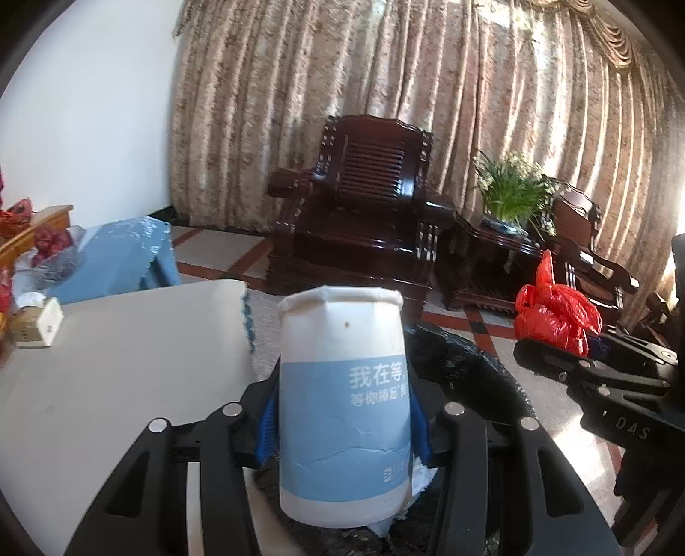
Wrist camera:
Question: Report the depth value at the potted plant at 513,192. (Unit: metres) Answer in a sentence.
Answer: That's 1.10 m.

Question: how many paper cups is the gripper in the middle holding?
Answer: it's holding one paper cup.

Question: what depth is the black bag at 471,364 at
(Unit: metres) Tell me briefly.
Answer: Maybe 0.34 m.

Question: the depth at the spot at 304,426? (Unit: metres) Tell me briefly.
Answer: Looks like 0.07 m.

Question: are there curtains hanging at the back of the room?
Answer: yes, long patterned curtains hang across the back.

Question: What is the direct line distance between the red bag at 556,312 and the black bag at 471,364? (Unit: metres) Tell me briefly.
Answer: approx 0.24 m

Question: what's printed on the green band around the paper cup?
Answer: the band is blue, with white chinese writing

